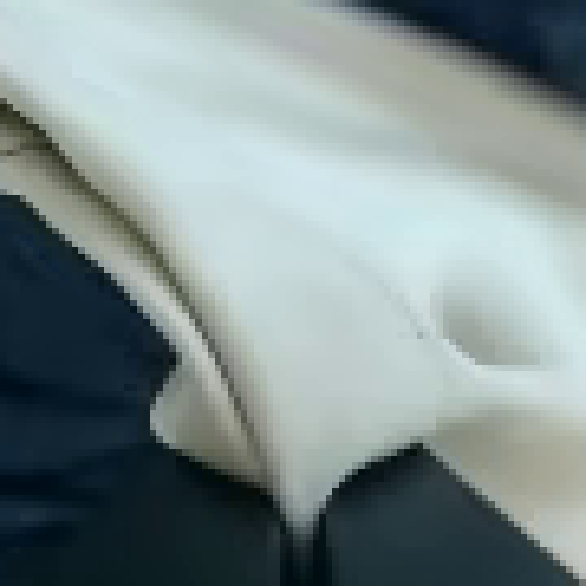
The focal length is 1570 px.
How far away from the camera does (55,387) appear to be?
35.3 centimetres

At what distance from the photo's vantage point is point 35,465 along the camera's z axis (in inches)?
14.03

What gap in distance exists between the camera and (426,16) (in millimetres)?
358

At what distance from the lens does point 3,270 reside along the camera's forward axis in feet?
1.11
